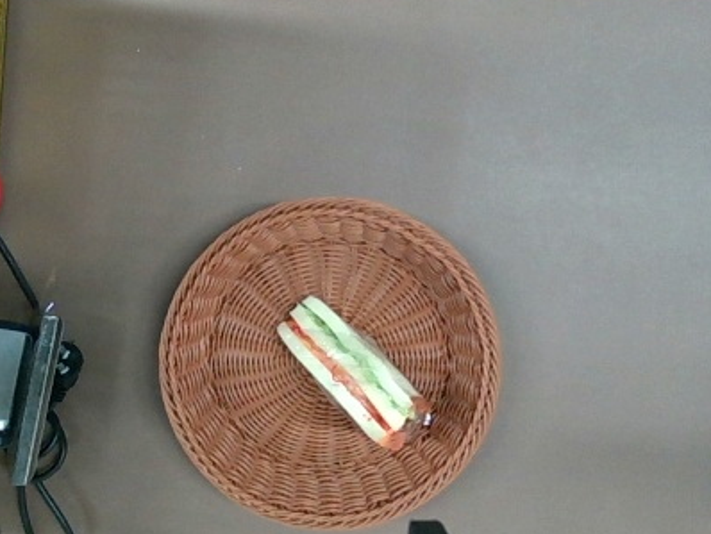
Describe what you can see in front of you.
A round reddish-brown wicker basket holds a wrapped sandwich with green and red fillings. At the left edge there is a grey and black device with black cables, and a bit of something red is just visible further up that edge. The rest of the view is mostly bare.
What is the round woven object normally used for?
Holding or carrying things
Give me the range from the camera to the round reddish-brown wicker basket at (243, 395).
roughly 63.4 cm
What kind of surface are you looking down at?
A plain, flat grey surface
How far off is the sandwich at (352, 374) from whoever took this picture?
roughly 55.5 cm
